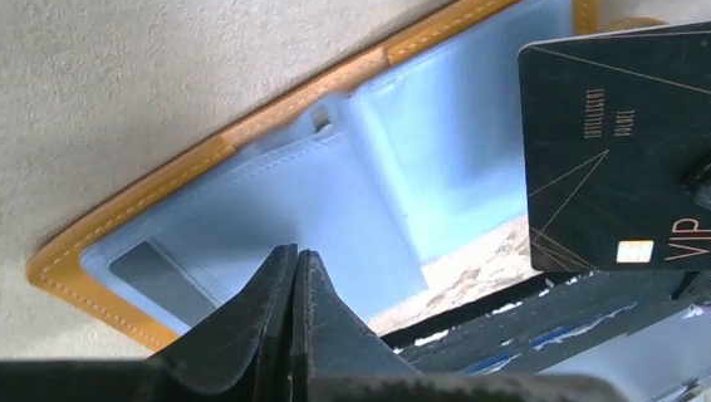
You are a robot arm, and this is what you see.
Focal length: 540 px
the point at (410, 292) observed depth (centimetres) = 22
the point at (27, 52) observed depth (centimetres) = 9
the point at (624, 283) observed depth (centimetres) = 34
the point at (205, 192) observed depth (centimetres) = 13
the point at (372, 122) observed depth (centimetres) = 14
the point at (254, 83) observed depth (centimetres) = 12
